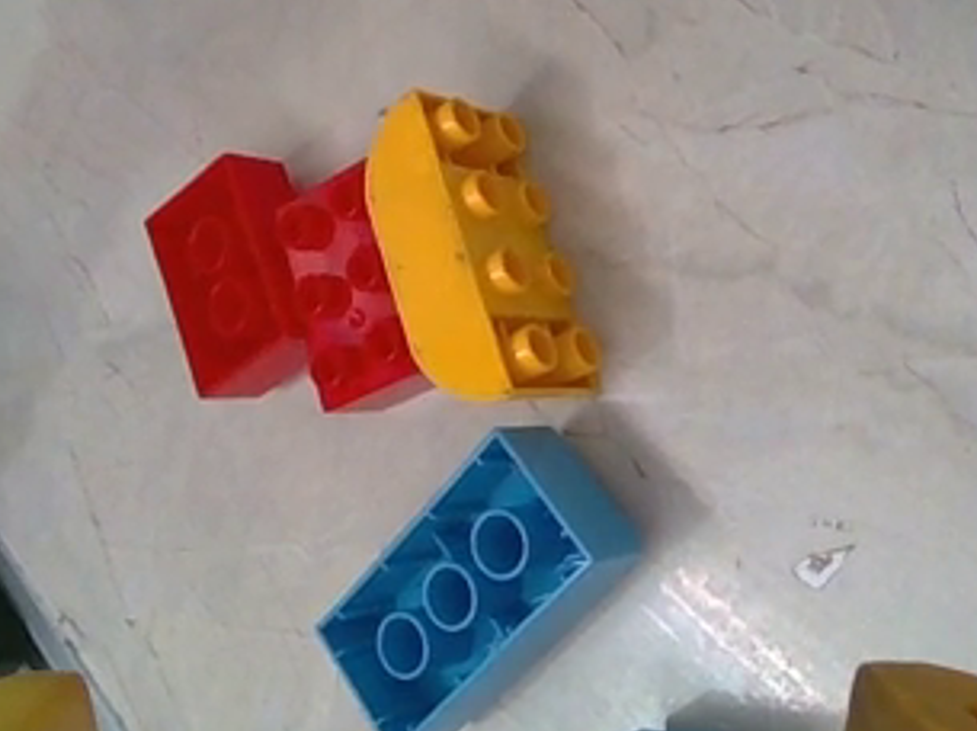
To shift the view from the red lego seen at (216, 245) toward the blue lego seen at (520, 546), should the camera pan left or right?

Right.

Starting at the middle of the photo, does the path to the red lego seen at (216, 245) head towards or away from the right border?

Away from.

